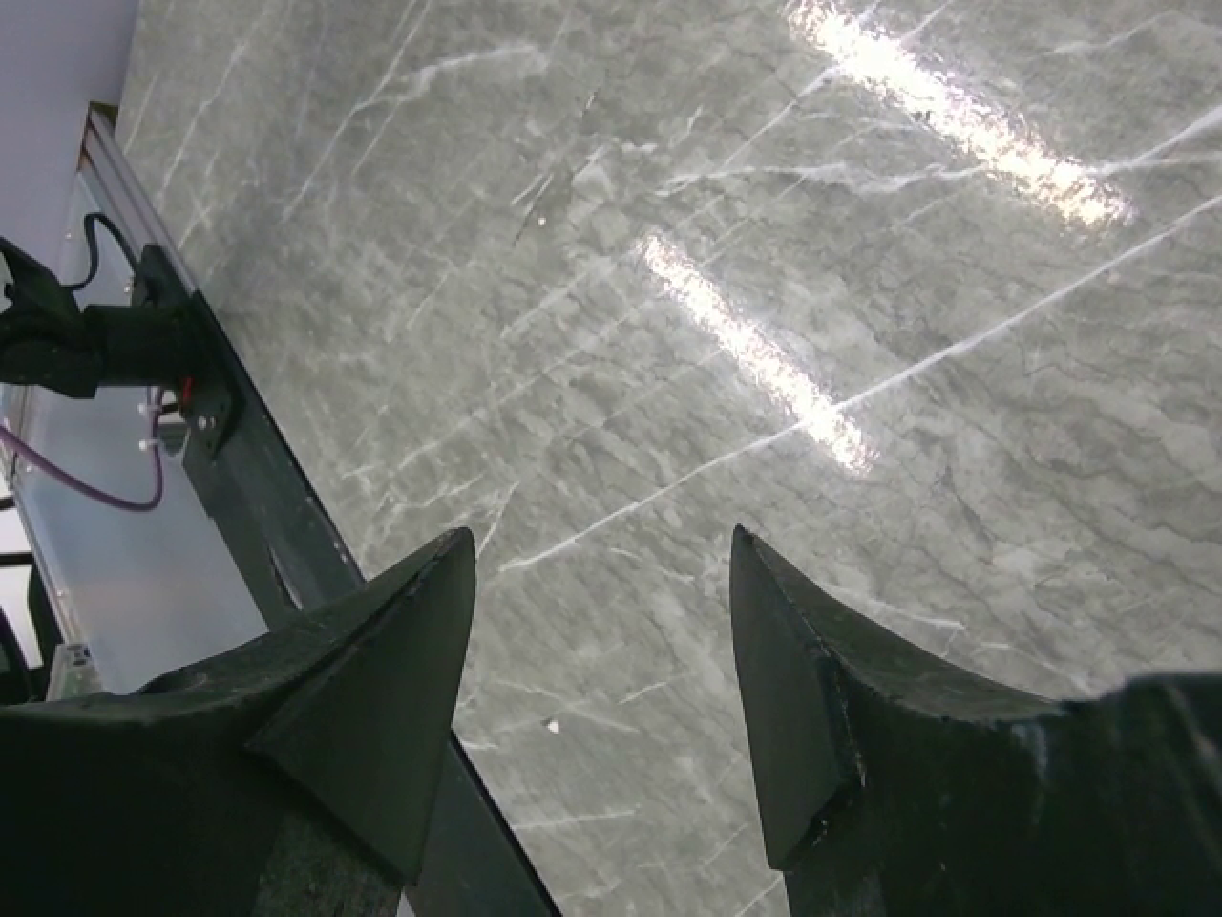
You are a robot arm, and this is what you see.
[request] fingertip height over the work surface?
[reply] ~145 mm
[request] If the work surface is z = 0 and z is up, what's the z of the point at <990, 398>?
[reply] ~0 mm
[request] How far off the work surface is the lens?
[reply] ~256 mm
